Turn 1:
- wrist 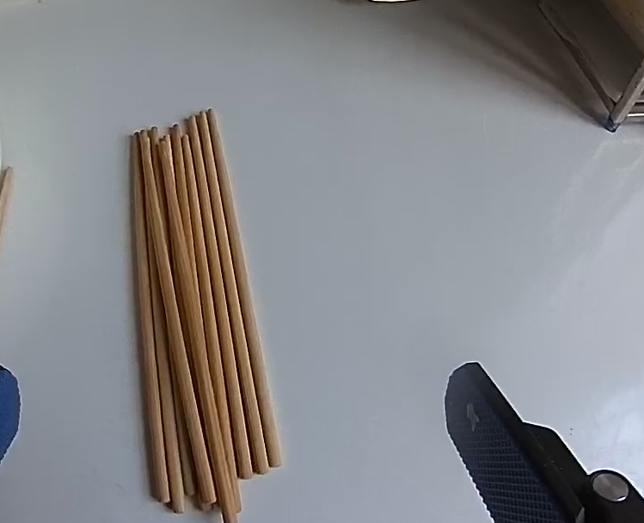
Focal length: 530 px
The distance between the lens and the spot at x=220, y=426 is twenty-six centimetres.
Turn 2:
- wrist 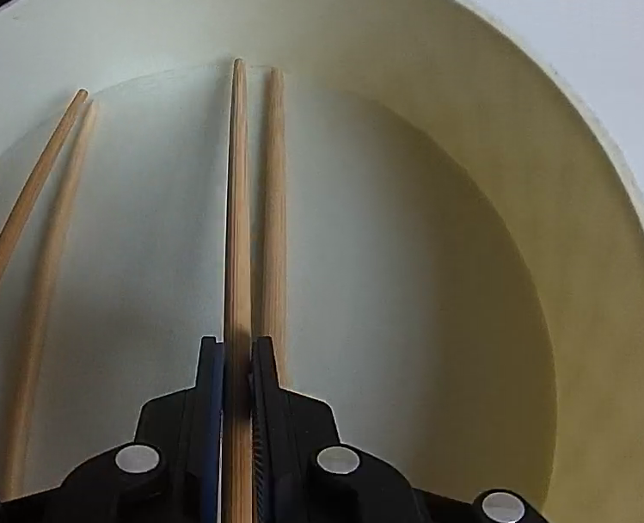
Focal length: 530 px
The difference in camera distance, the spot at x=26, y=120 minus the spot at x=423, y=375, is five centimetres.
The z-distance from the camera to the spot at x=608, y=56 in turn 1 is forty centimetres.
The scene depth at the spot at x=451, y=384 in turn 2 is fourteen centimetres.
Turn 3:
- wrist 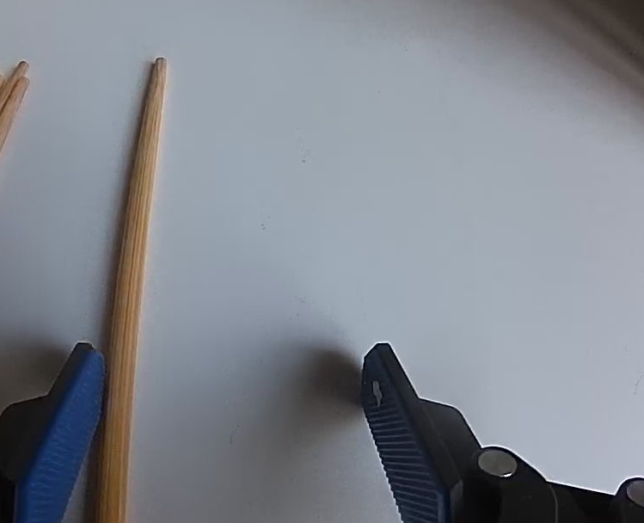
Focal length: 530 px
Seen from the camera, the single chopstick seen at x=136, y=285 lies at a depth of thirteen centimetres.
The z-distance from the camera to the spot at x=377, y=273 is fifteen centimetres.
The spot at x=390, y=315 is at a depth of fourteen centimetres.
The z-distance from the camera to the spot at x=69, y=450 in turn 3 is nine centimetres.
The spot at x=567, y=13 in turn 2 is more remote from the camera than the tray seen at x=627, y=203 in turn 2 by twelve centimetres.
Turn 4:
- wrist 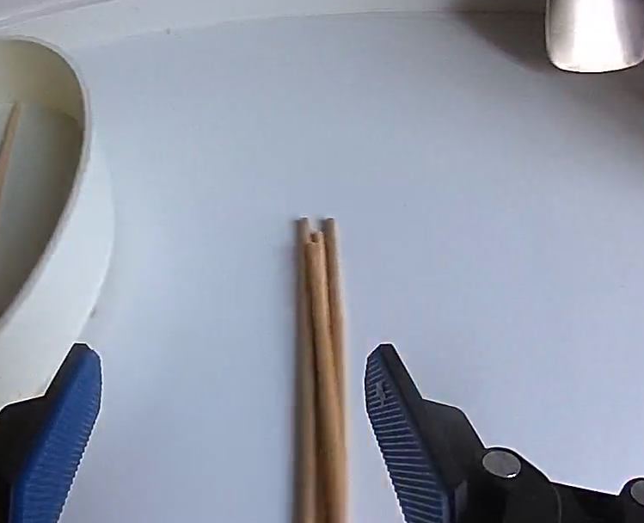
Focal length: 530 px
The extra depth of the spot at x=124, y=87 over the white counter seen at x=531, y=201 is seven centimetres.
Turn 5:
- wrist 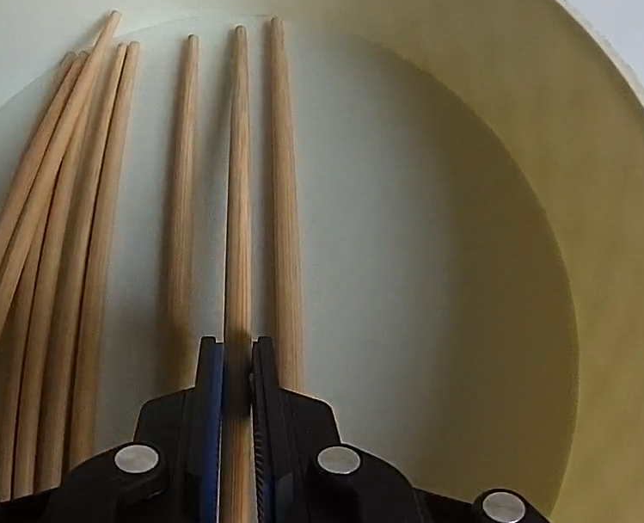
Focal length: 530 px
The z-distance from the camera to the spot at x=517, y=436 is thirteen centimetres.
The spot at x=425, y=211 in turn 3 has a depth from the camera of sixteen centimetres.
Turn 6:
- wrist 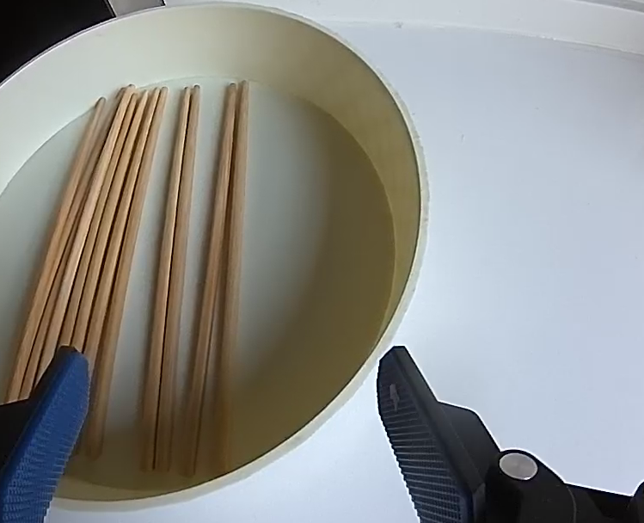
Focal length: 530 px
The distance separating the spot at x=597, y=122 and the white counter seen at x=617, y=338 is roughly fifteen centimetres.
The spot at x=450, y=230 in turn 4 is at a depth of twenty-nine centimetres.
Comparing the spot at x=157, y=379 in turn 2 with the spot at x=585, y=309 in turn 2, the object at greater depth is the spot at x=157, y=379 in turn 2.
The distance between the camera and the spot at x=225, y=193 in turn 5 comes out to sixteen centimetres.
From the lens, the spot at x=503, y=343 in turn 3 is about fourteen centimetres away.
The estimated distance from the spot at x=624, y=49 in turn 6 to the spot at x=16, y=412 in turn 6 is forty-six centimetres.
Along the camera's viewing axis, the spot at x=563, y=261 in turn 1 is thirty-three centimetres out.
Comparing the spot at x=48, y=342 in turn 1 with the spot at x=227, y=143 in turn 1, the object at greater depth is the spot at x=227, y=143 in turn 1.
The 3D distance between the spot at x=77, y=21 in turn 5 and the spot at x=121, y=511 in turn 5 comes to nineteen centimetres.
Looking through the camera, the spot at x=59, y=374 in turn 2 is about sixteen centimetres away.
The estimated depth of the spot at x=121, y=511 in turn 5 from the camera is seven centimetres.
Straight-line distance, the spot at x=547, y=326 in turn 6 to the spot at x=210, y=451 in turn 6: eighteen centimetres.
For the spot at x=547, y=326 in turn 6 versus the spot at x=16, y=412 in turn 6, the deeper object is the spot at x=547, y=326 in turn 6.
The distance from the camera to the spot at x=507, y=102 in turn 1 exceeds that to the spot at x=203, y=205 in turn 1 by seven centimetres.
